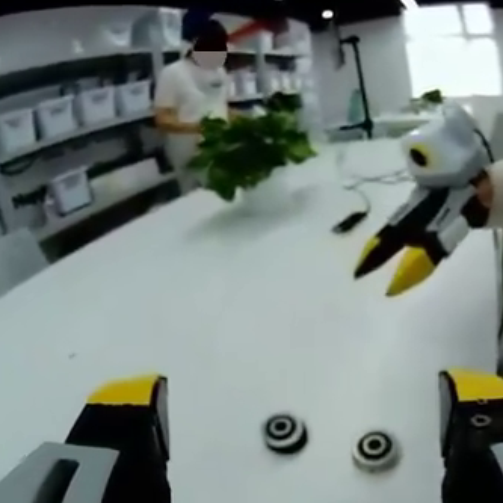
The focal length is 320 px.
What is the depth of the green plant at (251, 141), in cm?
87.6
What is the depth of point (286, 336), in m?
0.425
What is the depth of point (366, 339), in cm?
39.2
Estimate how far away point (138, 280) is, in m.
0.656
